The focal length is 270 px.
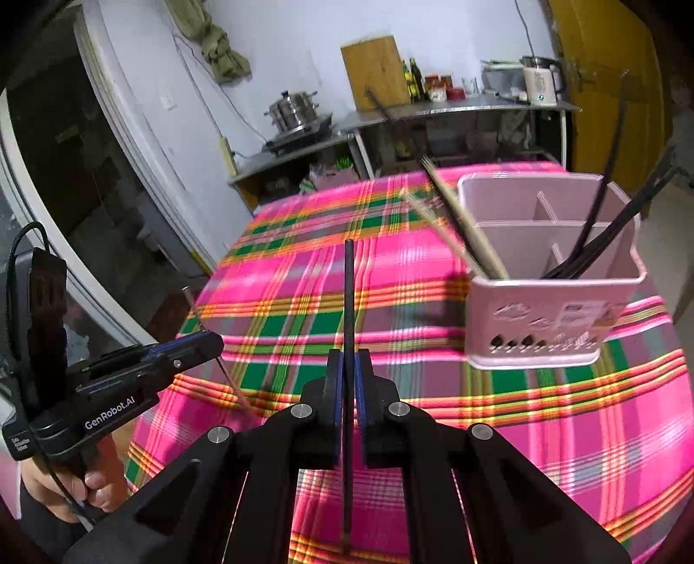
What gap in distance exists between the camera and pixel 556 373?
181 millimetres

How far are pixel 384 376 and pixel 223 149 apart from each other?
1.481 meters

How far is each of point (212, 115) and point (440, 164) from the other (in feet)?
4.440

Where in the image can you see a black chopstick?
[349,295]

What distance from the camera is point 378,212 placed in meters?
0.458

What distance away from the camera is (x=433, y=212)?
406 millimetres

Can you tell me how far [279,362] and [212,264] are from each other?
1293mm

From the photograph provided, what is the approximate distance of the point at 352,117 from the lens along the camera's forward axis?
1241 mm

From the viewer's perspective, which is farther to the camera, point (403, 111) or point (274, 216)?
point (403, 111)

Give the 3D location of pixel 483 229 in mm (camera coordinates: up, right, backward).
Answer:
(45, 100, -172)

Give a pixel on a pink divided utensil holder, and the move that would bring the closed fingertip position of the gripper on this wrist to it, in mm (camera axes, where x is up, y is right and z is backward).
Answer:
(551, 313), offset (21, 145, -19)

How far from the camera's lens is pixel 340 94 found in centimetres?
128.4

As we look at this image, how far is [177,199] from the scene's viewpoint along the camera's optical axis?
106.9 cm

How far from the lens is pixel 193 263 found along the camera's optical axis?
182.6 cm

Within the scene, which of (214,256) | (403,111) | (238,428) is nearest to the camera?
(238,428)

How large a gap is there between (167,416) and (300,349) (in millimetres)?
241

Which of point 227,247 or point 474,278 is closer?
point 474,278

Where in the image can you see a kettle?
(540, 82)

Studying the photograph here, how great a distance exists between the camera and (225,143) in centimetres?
119.7

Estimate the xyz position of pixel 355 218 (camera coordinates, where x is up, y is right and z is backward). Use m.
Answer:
(0.134, 0.016, -0.472)
